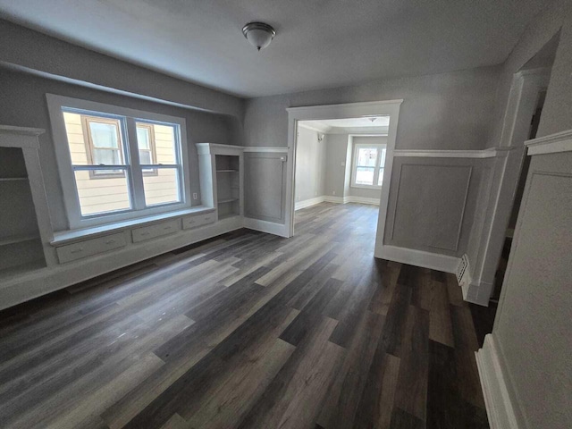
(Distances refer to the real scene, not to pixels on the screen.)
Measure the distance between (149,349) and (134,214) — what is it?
2.29 metres

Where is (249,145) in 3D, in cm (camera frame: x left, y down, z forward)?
(71, -136, 454)

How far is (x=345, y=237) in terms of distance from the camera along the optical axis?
14.8 feet

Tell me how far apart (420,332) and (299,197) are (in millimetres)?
5299

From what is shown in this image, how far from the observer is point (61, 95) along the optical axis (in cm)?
258

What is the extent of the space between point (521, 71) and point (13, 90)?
4714mm

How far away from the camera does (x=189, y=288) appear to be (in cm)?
262

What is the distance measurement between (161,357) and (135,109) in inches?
125

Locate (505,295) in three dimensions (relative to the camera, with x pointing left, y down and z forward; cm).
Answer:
(-147, 54, 155)

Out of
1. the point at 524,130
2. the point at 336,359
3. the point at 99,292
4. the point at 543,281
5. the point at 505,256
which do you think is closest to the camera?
the point at 543,281

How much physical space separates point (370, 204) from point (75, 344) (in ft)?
25.3

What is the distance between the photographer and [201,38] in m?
2.13

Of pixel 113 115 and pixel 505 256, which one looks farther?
pixel 505 256

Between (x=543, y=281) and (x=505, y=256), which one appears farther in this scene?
(x=505, y=256)

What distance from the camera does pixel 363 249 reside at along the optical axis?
388 cm

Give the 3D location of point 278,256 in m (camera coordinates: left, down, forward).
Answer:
(0.12, 0.65, 3.53)

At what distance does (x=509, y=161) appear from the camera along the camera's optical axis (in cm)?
213

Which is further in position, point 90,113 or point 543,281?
point 90,113

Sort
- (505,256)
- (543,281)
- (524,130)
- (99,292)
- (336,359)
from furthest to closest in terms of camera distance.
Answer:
(505,256) > (99,292) > (524,130) > (336,359) > (543,281)

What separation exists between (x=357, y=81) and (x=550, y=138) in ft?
8.27

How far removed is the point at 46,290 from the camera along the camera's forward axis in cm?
243

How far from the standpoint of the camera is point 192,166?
4.18 meters

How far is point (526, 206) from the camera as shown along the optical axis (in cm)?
144
